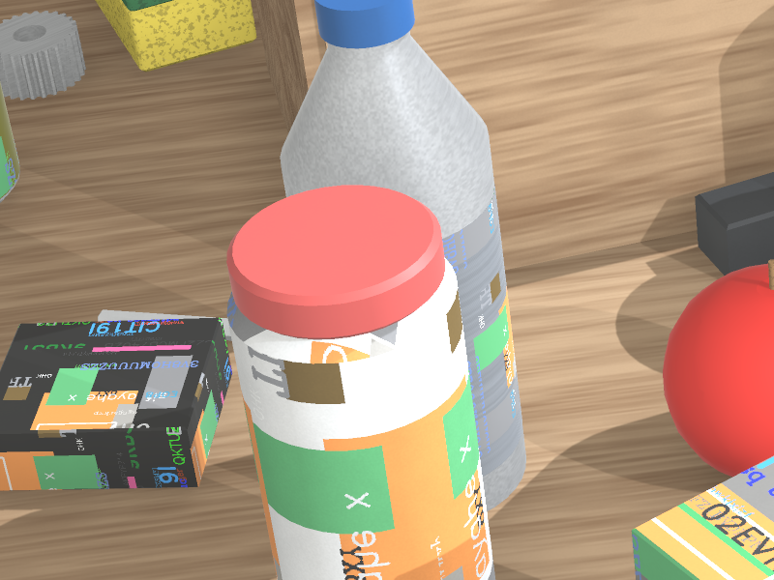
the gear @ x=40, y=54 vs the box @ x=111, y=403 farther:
gear
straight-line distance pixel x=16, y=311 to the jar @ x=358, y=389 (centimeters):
30.8
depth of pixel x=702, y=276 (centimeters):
97.4
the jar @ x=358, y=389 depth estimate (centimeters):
73.6
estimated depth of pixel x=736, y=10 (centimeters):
95.2
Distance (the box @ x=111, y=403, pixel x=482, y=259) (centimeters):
15.8
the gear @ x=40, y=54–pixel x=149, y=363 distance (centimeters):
26.8
